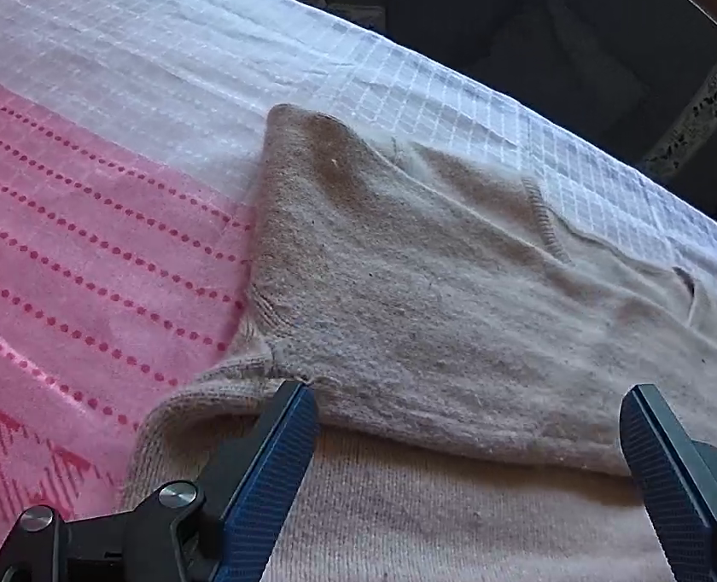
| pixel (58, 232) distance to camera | 18 centimeters. |
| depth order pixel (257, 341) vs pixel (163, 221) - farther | Pixel (163, 221). |
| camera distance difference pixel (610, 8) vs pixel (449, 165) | 66 centimeters. |
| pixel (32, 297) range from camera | 16 centimeters. |
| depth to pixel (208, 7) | 33 centimeters. |
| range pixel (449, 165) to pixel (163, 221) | 17 centimeters. |
